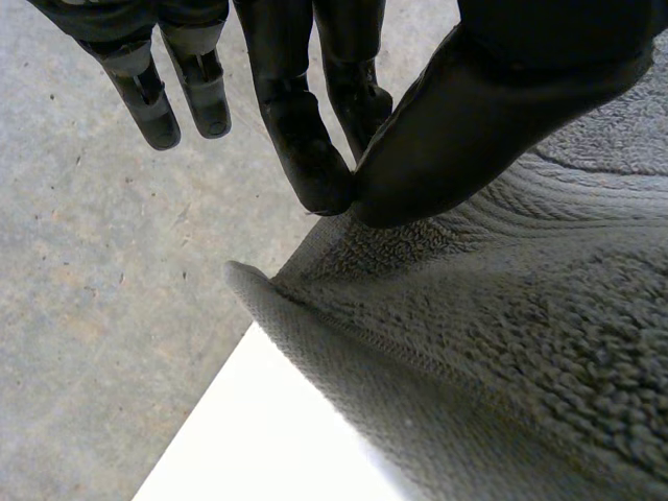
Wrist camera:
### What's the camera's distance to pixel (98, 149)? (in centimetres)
Around 44.3 centimetres

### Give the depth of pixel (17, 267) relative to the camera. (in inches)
Around 16.1 inches

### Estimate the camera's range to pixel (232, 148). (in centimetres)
Around 50.5 centimetres

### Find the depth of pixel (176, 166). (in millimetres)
Around 477 millimetres

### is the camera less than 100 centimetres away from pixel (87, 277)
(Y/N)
Y

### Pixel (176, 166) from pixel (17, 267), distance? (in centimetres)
Around 19.1 centimetres

